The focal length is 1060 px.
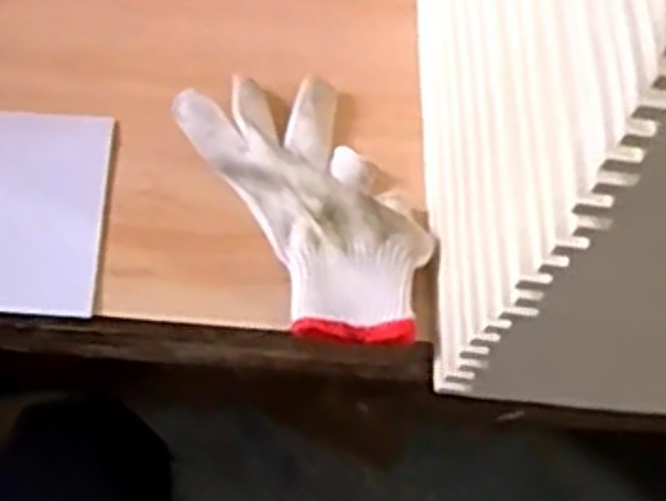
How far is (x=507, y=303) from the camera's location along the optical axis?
49.1 centimetres

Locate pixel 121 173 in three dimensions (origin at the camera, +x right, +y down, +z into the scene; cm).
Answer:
(-12.3, -4.5, 60.9)

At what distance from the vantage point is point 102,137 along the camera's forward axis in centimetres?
61.9

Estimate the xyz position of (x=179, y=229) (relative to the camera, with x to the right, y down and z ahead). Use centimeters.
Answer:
(-8.7, -1.2, 59.8)

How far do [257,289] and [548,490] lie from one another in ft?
2.980

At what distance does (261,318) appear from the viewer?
0.572 meters

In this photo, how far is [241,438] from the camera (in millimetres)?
1352

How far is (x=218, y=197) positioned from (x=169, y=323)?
0.085 m

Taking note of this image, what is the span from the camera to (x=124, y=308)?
56.4cm

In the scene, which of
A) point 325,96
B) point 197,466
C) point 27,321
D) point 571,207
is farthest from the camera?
point 197,466

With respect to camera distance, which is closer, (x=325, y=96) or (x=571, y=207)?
(x=571, y=207)

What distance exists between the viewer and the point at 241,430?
1.354 meters

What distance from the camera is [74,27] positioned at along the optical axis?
2.263ft

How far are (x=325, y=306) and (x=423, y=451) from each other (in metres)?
0.818

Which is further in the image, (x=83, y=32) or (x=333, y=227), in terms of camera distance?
(x=83, y=32)

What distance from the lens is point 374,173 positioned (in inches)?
24.88

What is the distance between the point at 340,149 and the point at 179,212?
0.341 feet

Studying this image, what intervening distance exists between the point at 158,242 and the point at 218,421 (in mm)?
789

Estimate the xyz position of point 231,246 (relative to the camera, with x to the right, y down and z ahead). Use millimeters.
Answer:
(-57, -2, 596)

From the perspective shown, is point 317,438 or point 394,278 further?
point 317,438

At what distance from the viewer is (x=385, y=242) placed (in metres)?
0.584

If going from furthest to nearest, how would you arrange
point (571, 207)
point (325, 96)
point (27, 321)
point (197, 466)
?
point (197, 466), point (325, 96), point (27, 321), point (571, 207)

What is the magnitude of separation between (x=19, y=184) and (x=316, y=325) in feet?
0.641
